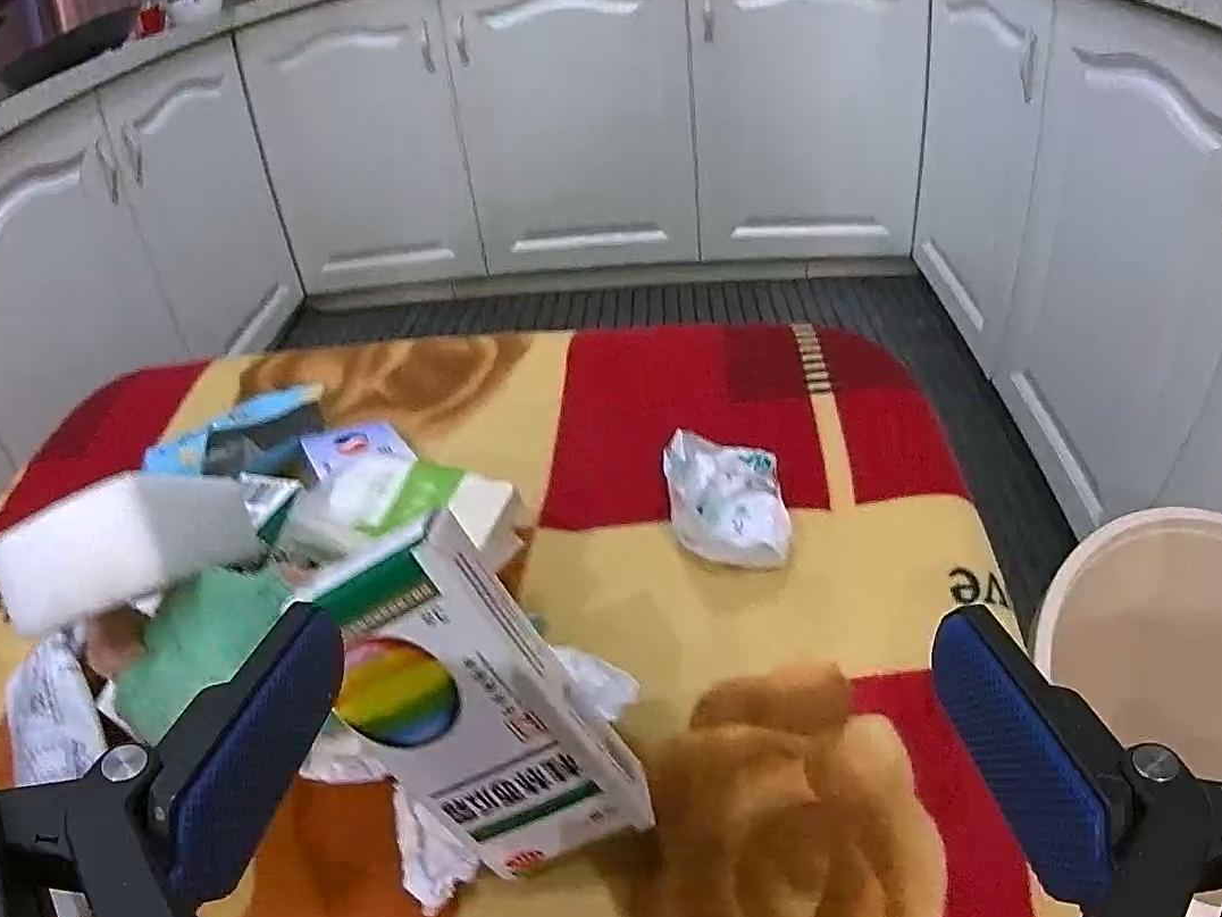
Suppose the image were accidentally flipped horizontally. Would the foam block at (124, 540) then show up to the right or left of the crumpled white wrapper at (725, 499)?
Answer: Right
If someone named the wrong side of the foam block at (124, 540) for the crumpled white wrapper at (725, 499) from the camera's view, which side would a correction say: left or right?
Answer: Right
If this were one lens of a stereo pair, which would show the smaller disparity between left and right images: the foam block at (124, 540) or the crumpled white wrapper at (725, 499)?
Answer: The crumpled white wrapper
